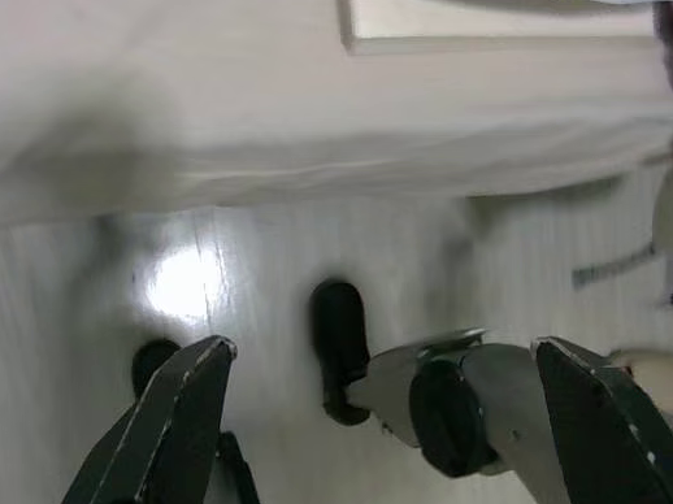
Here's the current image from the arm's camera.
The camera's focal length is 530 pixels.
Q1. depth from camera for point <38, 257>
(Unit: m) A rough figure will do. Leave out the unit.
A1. 0.59

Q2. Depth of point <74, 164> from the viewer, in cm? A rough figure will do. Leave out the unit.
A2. 22

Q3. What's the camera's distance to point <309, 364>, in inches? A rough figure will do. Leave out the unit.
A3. 28

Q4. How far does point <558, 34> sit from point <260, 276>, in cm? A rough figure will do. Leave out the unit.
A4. 47

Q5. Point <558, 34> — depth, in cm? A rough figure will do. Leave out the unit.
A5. 27

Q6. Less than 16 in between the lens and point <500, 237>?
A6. no

